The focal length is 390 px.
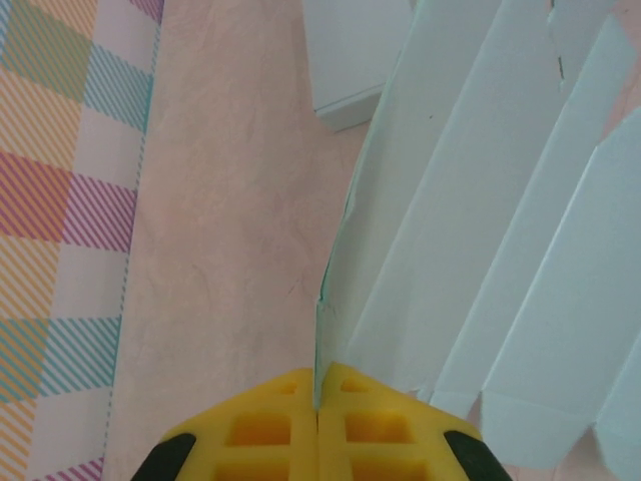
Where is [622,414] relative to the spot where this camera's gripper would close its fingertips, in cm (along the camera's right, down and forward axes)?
(14.1, 4.4, 8.7)

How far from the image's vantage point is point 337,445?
0.196 ft

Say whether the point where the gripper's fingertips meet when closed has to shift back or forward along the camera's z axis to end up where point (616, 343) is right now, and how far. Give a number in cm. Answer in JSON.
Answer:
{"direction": "forward", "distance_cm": 8.7}

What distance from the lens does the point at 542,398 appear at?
18.4cm

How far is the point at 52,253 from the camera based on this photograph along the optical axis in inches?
17.76

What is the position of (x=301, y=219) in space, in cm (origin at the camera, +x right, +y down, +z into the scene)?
(-1.3, -2.2, 39.9)

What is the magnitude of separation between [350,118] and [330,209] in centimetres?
8.9

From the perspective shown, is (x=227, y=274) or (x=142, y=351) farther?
(x=142, y=351)

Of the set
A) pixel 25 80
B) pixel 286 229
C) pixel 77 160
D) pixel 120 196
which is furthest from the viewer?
pixel 120 196

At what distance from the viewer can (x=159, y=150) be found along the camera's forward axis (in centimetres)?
52.3

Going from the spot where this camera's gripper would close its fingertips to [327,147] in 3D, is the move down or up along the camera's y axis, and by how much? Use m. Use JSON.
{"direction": "up", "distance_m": 0.130}

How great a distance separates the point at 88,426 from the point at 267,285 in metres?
0.304

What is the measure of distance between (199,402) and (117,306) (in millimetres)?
189

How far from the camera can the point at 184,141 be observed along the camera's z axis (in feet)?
1.645

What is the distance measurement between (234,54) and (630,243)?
45.5 centimetres

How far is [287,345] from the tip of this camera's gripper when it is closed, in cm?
30.0

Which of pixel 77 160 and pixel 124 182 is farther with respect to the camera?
pixel 124 182

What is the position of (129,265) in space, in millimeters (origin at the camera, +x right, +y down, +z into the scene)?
(-244, 31, 515)

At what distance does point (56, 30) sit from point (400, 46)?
41.0 centimetres

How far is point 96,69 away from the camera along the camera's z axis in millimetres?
503

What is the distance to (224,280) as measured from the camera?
43.5 cm

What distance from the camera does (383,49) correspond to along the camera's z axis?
34.0cm

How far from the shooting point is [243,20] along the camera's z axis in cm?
48.6

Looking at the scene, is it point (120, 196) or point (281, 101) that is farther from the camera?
point (120, 196)

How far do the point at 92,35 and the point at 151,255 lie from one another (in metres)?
0.293

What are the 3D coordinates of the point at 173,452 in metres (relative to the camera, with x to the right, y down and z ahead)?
(-0.021, 0.032, 0.058)

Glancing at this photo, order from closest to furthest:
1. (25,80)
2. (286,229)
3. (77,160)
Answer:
1. (286,229)
2. (25,80)
3. (77,160)
